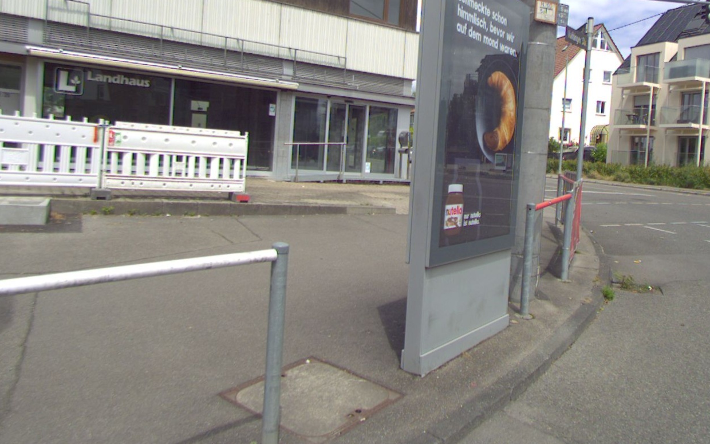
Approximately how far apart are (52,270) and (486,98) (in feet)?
13.8

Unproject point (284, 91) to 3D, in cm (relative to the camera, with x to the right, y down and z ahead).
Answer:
(-187, -336, 1512)

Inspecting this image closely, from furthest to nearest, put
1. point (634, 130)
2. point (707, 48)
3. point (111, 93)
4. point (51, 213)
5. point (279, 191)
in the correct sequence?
point (634, 130) → point (707, 48) → point (111, 93) → point (279, 191) → point (51, 213)

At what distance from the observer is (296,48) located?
14.9 metres

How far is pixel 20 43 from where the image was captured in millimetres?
11822

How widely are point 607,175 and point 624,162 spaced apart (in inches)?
225

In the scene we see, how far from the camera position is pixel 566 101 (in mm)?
52357

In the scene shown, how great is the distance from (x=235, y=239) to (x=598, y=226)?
7.29 meters

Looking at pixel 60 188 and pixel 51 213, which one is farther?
pixel 60 188

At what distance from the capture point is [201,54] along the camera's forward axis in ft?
45.7

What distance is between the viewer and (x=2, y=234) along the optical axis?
266 inches

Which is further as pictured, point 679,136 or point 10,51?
point 679,136

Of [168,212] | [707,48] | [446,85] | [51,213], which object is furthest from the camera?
[707,48]

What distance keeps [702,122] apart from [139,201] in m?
34.3

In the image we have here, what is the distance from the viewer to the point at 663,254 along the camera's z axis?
27.6 feet

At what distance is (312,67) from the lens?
1541 centimetres

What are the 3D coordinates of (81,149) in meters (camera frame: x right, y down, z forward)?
(-3.95, -1.03, 8.45)

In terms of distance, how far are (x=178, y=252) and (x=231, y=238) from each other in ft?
3.26

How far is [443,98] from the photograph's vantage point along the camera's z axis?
354 cm

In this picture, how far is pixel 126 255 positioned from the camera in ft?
20.3

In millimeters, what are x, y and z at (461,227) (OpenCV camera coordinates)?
(747, 32, 3945)

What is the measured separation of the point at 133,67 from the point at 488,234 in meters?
11.3

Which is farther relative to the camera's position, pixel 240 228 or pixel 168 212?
pixel 168 212
